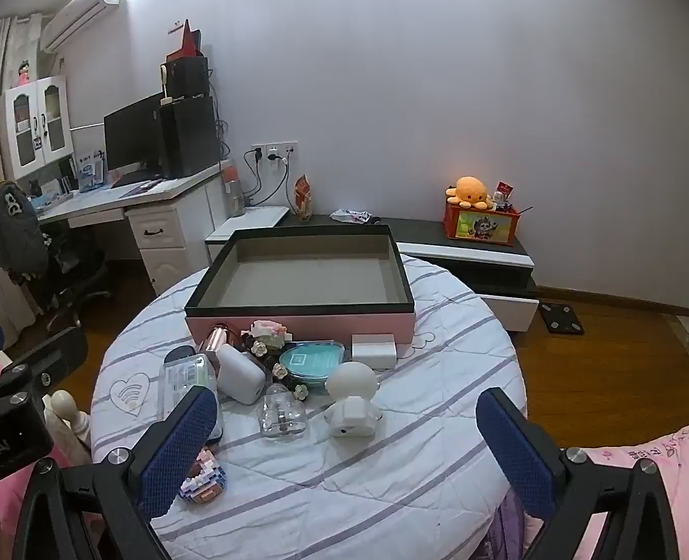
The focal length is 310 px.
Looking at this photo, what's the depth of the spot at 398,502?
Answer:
206 mm
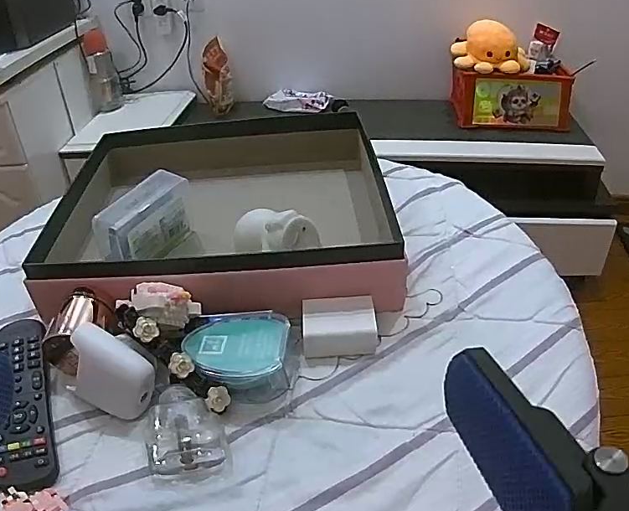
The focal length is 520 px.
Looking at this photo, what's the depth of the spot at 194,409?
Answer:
300 mm
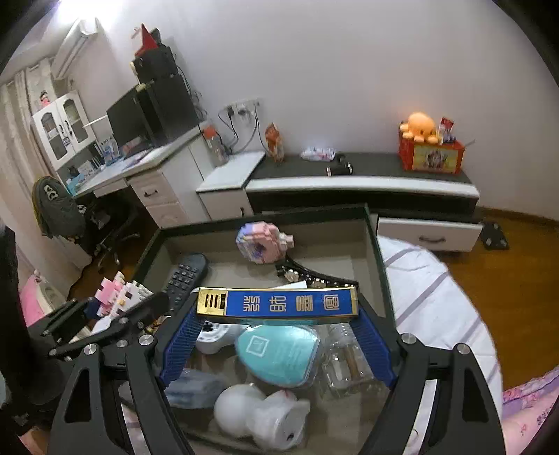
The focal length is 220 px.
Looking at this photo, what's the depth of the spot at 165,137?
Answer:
962 mm
